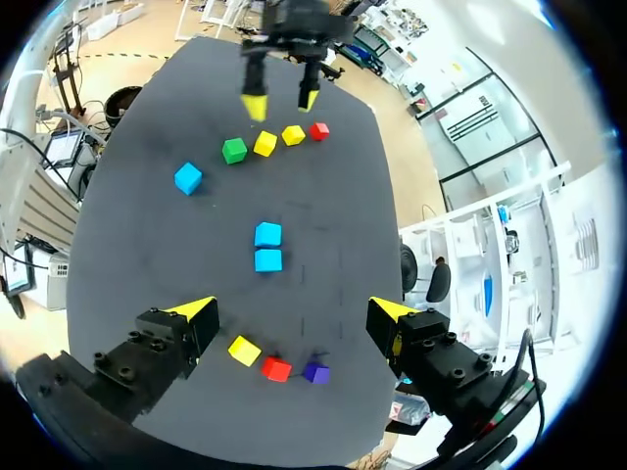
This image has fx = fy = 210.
the purple cube at 315,371 distance from lens = 272 mm.
estimated 3D distance, the spot at 350,152 to the purple cube at 315,371 = 495 mm.
the spot at 405,131 depth estimate = 2761 mm.
range to the spot at 202,383 = 210 mm.
depth at the spot at 350,152 = 500 mm.
